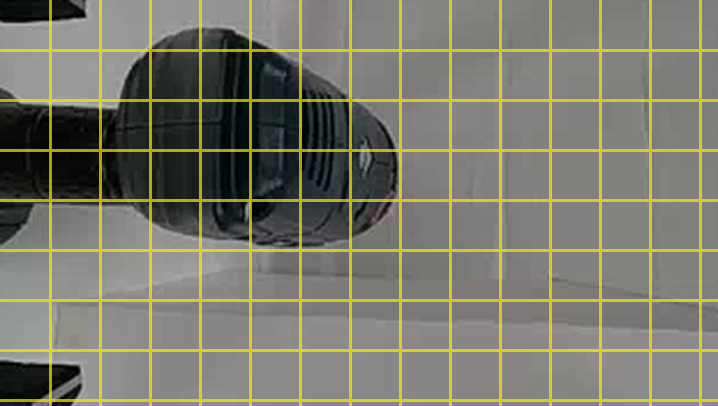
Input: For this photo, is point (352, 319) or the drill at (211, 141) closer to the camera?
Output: The drill at (211, 141)
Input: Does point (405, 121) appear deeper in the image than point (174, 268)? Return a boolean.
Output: True
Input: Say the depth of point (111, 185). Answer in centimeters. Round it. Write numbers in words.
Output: Twelve centimetres
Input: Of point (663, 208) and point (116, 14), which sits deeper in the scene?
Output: Point (663, 208)
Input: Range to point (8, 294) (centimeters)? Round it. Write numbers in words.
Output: Twenty-two centimetres
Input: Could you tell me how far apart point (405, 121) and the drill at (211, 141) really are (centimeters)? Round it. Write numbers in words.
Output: Seventy-eight centimetres
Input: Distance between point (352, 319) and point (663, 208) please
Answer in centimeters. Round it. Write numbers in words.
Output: Seventy-six centimetres
